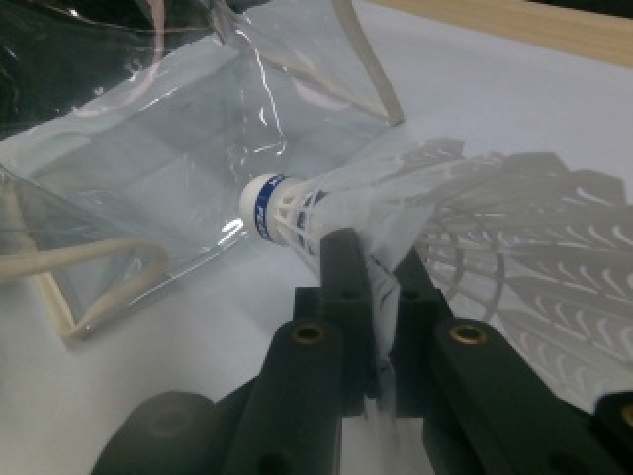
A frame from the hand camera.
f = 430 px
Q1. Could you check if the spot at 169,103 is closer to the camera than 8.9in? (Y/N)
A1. N

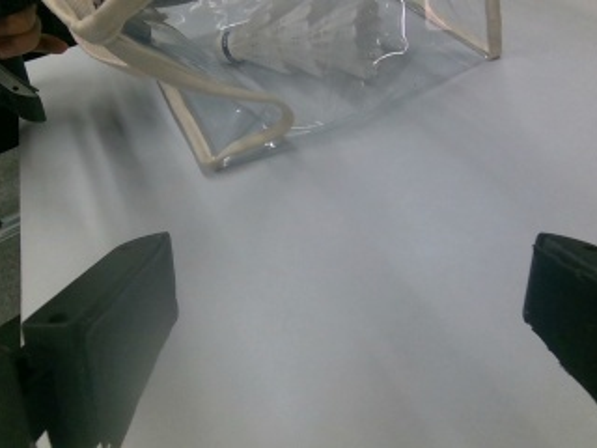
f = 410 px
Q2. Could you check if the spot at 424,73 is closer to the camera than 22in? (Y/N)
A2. Y

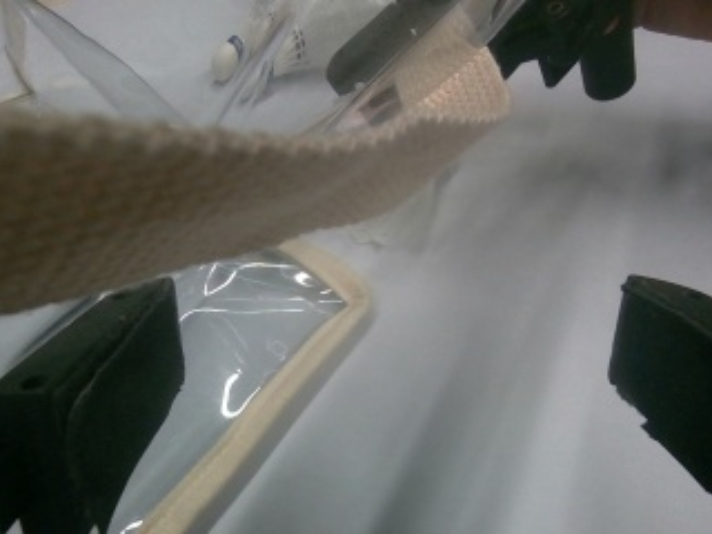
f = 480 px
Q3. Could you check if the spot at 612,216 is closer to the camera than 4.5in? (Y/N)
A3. N

